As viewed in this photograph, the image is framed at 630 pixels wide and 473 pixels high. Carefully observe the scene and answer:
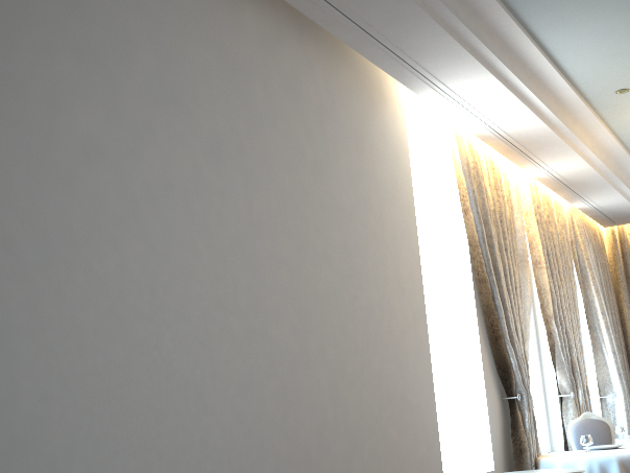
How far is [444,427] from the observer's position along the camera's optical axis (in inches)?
363

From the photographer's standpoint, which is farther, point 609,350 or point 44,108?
point 609,350

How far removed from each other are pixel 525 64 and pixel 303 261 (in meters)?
3.20

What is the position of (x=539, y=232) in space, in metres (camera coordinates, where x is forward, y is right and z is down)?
(11.52, 2.77, -0.05)

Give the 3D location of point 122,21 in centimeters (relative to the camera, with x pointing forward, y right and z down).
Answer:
(483, -101, -113)

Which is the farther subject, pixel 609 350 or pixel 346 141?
pixel 609 350

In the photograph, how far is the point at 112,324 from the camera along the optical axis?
4348 millimetres

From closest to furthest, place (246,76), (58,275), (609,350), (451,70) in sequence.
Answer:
(58,275) → (246,76) → (451,70) → (609,350)

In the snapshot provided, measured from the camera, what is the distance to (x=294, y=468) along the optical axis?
562 cm

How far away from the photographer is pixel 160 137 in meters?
4.95

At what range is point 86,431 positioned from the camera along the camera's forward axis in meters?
4.07

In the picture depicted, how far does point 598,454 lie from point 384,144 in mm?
3760

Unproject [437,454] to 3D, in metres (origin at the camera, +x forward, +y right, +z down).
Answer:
(7.70, 1.02, 1.81)

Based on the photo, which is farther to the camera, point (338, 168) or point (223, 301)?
point (338, 168)

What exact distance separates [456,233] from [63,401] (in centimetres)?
607

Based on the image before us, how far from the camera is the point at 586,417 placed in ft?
34.9

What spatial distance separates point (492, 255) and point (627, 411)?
5172 mm

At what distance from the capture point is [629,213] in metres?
14.0

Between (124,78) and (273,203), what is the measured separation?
1.51m

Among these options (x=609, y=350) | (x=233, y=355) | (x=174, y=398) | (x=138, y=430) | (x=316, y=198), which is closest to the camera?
(x=138, y=430)

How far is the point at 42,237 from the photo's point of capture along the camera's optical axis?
4032 millimetres

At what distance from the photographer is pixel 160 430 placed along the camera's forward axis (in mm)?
4532

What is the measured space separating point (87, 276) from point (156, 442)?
90 cm
